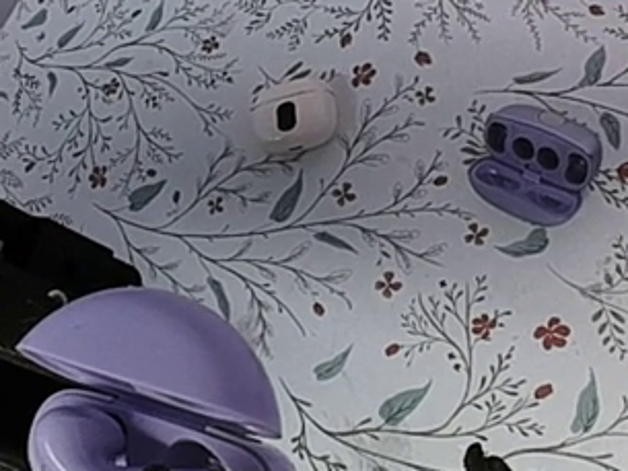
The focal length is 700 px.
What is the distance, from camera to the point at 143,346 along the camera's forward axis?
4.09 inches

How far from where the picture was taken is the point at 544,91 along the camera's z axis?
37.7 cm

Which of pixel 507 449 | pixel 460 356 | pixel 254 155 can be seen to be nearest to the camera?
pixel 507 449

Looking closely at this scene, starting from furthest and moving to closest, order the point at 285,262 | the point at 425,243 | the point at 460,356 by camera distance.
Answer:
the point at 285,262 > the point at 425,243 > the point at 460,356

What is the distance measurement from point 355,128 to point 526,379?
0.180m

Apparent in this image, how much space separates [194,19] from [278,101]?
0.137 m

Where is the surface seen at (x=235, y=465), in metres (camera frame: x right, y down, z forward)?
(-0.012, 0.037, 0.109)

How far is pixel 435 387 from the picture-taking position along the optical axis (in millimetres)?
354

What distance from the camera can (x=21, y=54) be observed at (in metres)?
0.586

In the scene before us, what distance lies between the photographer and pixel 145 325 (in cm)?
10.5

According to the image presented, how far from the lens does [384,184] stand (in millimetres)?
401

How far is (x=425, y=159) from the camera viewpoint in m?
0.395

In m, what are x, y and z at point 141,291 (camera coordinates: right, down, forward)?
(-0.028, 0.009, 0.110)

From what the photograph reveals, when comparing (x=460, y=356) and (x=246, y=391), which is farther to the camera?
(x=460, y=356)

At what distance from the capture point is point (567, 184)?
33.9 centimetres

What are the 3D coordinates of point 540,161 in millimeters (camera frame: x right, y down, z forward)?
(115, -36, 343)

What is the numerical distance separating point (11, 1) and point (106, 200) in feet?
1.157

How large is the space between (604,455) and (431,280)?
130mm

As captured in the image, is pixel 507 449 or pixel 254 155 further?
pixel 254 155

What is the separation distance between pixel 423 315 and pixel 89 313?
27.8 centimetres

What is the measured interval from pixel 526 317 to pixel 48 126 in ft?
1.302

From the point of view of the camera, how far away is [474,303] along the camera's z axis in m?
0.359

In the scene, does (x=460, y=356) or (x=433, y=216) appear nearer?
(x=460, y=356)
